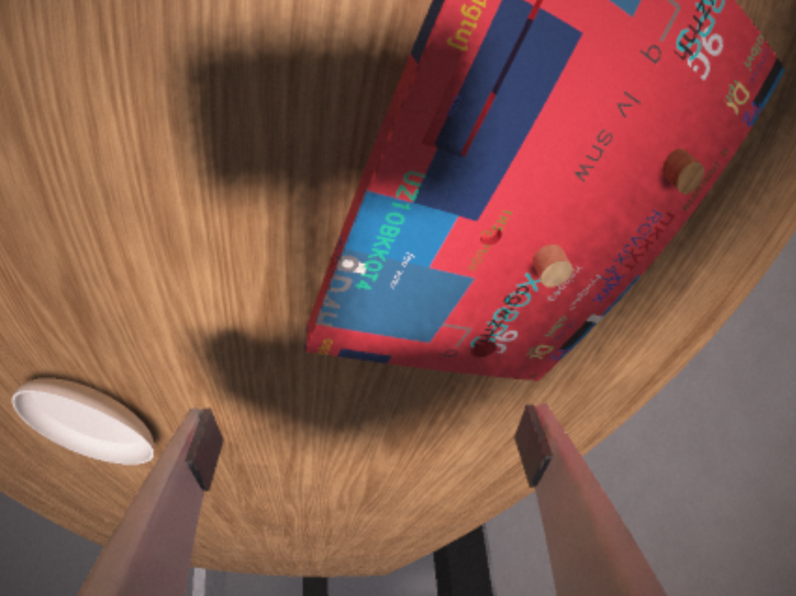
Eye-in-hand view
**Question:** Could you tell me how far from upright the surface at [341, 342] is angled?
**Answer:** 90 degrees

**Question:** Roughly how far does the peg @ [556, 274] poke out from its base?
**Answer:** 8 mm

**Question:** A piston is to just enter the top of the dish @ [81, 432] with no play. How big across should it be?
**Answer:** 90 mm

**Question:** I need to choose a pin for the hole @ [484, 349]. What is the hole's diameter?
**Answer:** 10 mm

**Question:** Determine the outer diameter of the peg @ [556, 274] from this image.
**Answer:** 10 mm

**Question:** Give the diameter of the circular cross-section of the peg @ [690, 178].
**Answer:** 11 mm

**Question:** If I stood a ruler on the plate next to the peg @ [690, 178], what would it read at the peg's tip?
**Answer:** 8 mm

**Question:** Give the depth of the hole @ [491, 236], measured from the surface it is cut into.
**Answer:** 3 mm

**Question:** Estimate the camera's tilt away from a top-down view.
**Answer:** 48 degrees

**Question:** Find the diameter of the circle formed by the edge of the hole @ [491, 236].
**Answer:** 6 mm

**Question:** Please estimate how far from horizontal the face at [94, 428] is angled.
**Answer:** 1 degree

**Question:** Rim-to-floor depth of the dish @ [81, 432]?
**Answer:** 12 mm

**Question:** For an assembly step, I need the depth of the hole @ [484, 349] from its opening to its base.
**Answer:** 5 mm

